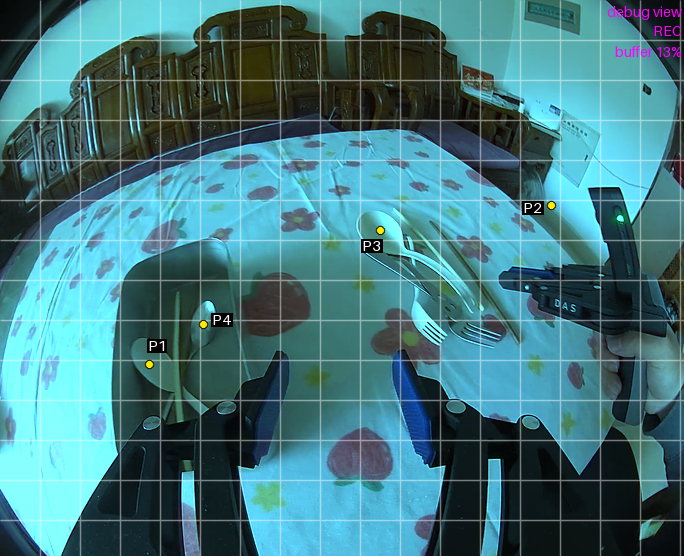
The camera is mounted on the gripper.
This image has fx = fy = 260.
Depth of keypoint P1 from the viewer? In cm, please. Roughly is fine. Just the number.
18
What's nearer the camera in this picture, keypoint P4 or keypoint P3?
keypoint P4
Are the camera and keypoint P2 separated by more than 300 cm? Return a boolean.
false
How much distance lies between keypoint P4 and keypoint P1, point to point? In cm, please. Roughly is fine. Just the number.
7
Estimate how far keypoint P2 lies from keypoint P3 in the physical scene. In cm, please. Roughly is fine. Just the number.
179
